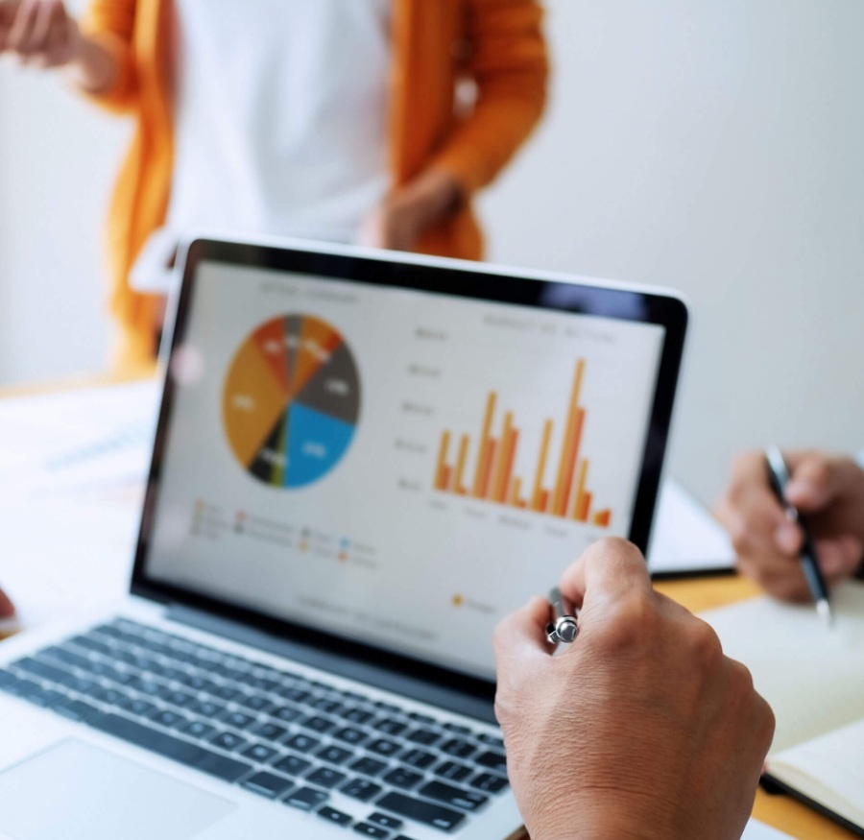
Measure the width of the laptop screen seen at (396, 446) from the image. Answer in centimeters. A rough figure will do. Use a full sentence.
From the image, the width of the laptop screen seen at (396, 446) is estimated at 29cm.
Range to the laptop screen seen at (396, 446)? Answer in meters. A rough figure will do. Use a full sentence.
The z-distance from the camera to the laptop screen seen at (396, 446) is 0.85m.
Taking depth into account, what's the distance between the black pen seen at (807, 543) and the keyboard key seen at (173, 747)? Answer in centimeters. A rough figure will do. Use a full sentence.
The vector from the black pen seen at (807, 543) to the keyboard key seen at (173, 747) has a length of 42cm.
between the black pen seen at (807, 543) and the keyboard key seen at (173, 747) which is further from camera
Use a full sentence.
Ranking the black pen seen at (807, 543) and the keyboard key seen at (173, 747) by depth, the farther comes out as the black pen.
